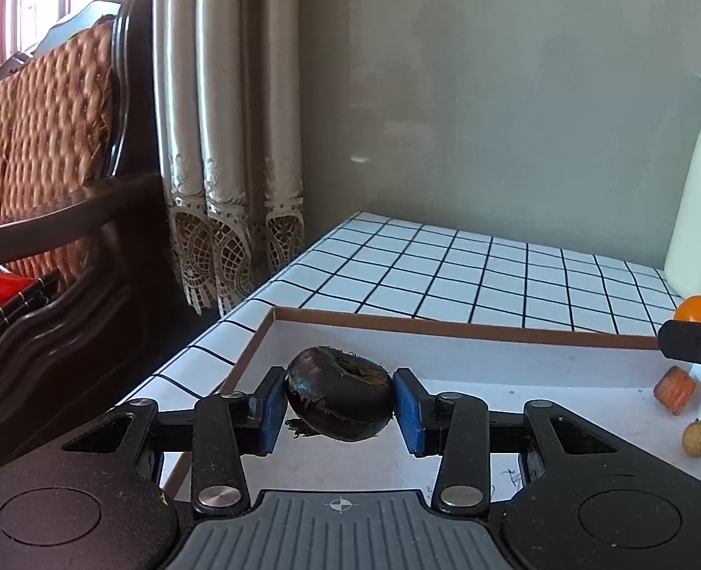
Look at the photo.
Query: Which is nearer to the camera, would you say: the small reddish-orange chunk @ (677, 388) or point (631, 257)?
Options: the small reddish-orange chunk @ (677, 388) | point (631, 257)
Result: the small reddish-orange chunk @ (677, 388)
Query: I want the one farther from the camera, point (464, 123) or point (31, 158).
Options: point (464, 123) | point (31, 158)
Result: point (31, 158)
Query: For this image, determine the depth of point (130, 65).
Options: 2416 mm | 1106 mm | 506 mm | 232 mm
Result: 506 mm
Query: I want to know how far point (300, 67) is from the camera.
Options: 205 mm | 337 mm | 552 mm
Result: 552 mm
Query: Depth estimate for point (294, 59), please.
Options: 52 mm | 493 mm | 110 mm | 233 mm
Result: 493 mm
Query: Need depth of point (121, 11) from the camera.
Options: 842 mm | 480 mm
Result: 480 mm
